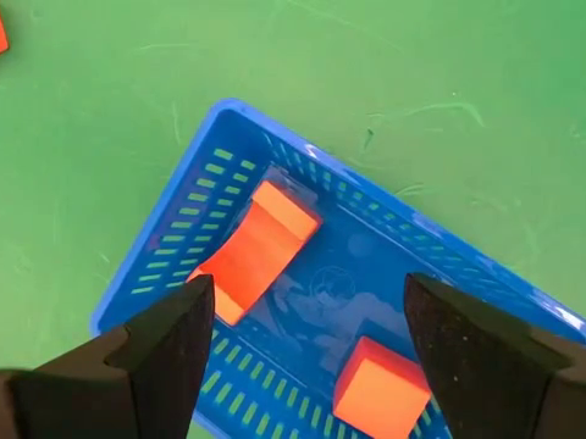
**Question:** depth from camera for the spot at <370, 368>
A: 158 mm
B: 96 mm
C: 259 mm
D: 59 mm
**Answer:** A

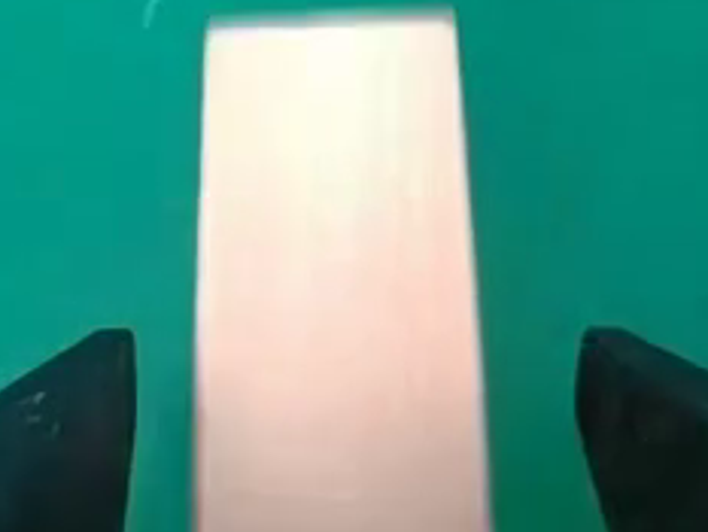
**Question:** depth from camera for the spot at <62, 247>
A: 96 mm
B: 139 mm
**Answer:** B

